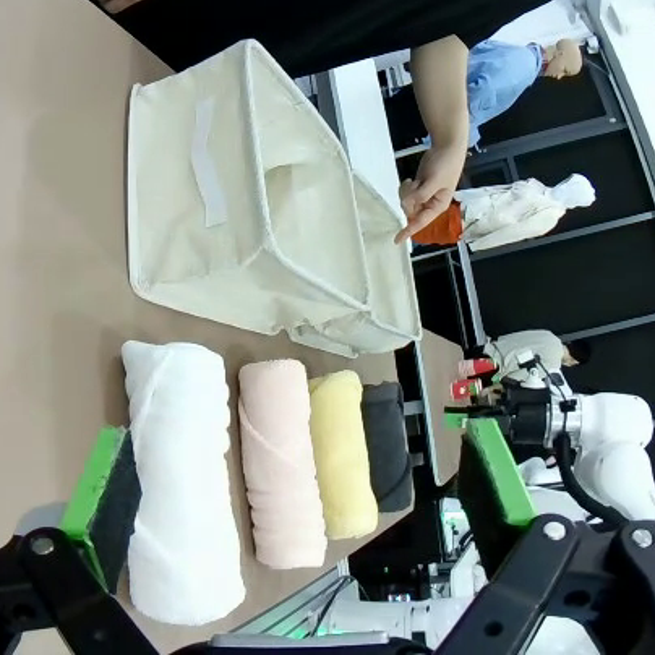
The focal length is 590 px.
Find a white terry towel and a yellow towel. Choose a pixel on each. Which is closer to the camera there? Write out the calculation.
White terry towel: pixel (185, 548), depth ≈ 36.7 cm
Yellow towel: pixel (336, 423), depth ≈ 70.7 cm
Comparison: 36.7 < 70.7
Closer to the camera: white terry towel
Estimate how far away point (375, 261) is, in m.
1.000
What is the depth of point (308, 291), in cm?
55.3
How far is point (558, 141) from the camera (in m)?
4.015
